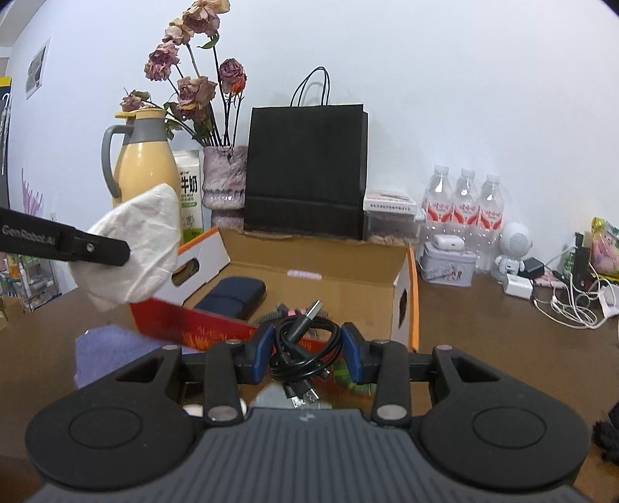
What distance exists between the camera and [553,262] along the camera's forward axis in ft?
1.746

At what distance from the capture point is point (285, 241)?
461 millimetres

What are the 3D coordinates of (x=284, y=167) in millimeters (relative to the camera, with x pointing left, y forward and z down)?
(51, 572, -189)

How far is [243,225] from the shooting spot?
25.18 inches

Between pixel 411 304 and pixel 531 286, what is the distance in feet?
1.206

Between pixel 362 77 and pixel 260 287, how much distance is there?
0.516 meters

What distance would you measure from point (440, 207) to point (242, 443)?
60.3 cm

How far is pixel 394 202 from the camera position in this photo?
1.584 ft

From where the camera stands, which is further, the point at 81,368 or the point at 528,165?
the point at 528,165

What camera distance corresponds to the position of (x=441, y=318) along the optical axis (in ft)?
1.292

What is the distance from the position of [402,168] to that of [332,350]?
568 millimetres

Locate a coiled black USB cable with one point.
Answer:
(306, 344)

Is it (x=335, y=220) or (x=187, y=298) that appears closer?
(x=187, y=298)

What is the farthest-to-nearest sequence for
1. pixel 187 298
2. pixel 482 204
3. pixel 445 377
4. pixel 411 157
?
pixel 411 157
pixel 482 204
pixel 187 298
pixel 445 377

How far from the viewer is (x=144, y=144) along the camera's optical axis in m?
0.413

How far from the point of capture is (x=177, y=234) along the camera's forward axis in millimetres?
229

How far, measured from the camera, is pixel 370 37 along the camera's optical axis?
0.513 metres

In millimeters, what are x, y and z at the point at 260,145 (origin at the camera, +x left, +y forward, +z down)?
(104, 574, -241)

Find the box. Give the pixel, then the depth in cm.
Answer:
(341, 286), 44.1 cm

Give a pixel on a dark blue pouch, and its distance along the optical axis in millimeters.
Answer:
(232,296), 360 millimeters

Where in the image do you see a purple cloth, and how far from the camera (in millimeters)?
(105, 352), 195 millimeters
